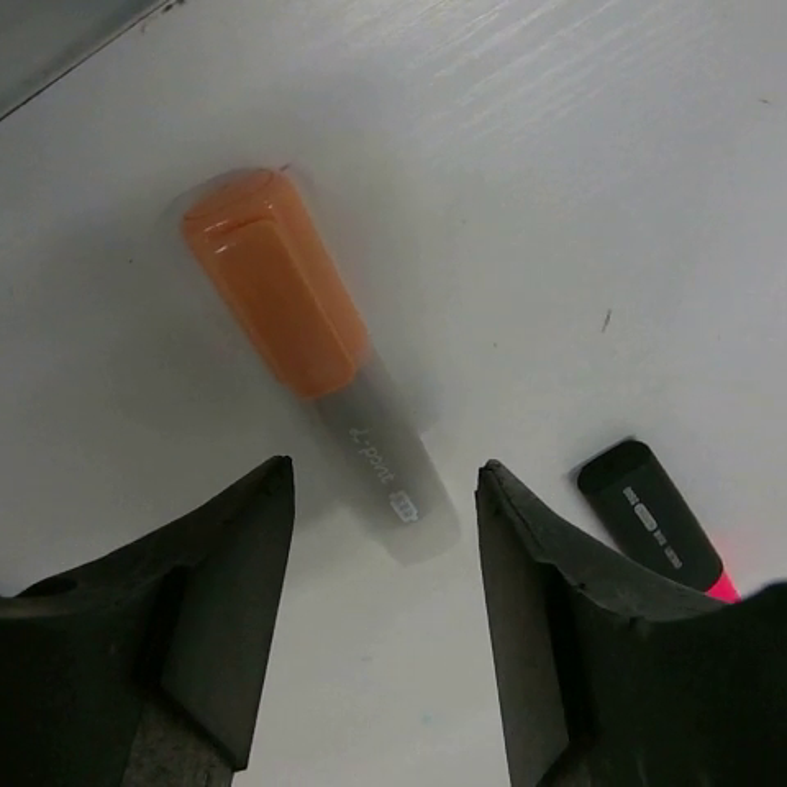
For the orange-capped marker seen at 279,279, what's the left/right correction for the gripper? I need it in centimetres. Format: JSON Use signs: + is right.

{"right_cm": -1.9}

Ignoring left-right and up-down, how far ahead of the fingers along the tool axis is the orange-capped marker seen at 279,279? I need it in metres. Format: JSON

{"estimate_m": 0.013}

